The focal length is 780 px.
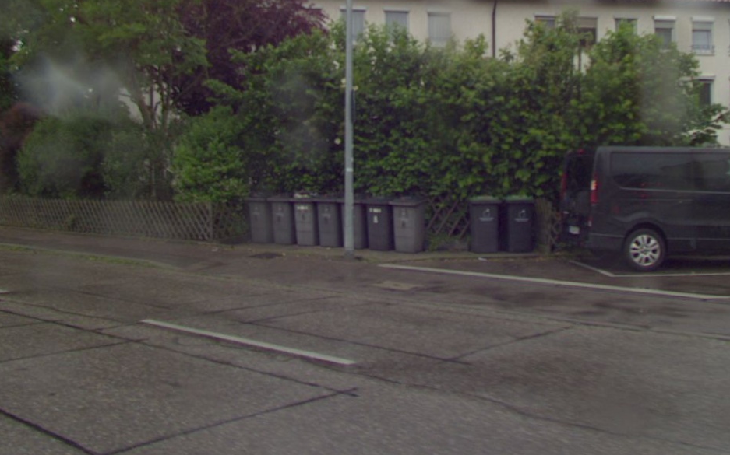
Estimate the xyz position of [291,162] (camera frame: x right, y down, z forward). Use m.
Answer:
(-1.56, -1.37, 16.67)

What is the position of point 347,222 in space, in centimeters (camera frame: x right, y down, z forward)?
(-35, -10, 1551)

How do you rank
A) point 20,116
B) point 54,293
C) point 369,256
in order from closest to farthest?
point 369,256, point 54,293, point 20,116

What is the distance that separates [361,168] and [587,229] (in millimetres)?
4929

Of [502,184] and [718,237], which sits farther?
[502,184]

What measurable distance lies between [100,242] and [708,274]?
494 inches

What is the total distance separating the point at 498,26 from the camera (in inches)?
1317

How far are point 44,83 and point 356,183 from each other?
12268 mm

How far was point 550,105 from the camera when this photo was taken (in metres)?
14.7

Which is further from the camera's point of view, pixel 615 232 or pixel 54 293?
pixel 54 293

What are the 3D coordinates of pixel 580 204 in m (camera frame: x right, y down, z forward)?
(3.55, -0.37, 12.78)

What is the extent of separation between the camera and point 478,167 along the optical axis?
49.0 feet

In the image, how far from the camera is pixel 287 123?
1694 centimetres

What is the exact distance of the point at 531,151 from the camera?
578 inches

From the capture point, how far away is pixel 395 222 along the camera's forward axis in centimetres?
1509

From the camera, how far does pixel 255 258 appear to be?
14.5 metres

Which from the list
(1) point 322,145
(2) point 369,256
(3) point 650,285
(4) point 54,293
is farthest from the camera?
(4) point 54,293

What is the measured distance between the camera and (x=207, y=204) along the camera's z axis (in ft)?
53.8

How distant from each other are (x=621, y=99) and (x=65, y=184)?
14.0 m

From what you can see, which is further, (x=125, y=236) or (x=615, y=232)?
(x=125, y=236)

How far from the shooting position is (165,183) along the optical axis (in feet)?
59.2

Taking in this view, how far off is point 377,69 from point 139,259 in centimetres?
603

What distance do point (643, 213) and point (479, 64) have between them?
15.2 ft
